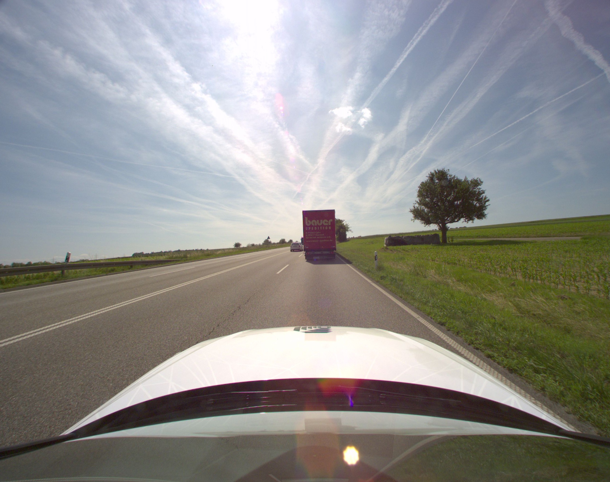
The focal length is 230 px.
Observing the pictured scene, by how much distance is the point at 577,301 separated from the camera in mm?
5729

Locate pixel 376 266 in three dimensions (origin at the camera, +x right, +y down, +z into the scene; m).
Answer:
(3.40, 1.34, 11.60)

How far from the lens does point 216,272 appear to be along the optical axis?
39.2 ft

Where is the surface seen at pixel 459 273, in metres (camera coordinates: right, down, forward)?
(6.46, 1.42, 9.80)

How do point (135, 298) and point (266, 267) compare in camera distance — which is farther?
point (266, 267)

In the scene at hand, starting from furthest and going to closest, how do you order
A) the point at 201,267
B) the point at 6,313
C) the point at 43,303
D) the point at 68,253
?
the point at 201,267 > the point at 68,253 > the point at 43,303 > the point at 6,313

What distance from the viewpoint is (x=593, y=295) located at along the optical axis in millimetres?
6270

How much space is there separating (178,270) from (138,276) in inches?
88.6

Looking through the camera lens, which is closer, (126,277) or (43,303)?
(43,303)

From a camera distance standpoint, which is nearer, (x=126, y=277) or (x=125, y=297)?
(x=125, y=297)

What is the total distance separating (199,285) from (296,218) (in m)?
10.2

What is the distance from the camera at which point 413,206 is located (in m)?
36.4

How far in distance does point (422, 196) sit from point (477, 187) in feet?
24.2

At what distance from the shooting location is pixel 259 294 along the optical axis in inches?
262

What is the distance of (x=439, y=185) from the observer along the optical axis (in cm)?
3369

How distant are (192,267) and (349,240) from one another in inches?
2595

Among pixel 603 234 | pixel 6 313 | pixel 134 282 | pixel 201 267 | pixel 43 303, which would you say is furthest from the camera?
pixel 603 234

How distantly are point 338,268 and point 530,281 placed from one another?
7.56 metres

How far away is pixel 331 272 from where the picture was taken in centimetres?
1106

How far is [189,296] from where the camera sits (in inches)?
260

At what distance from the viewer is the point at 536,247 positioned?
20.4 metres

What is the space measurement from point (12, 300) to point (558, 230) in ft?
201

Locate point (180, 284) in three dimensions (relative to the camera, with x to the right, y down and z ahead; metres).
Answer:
(-4.93, 1.68, 8.70)
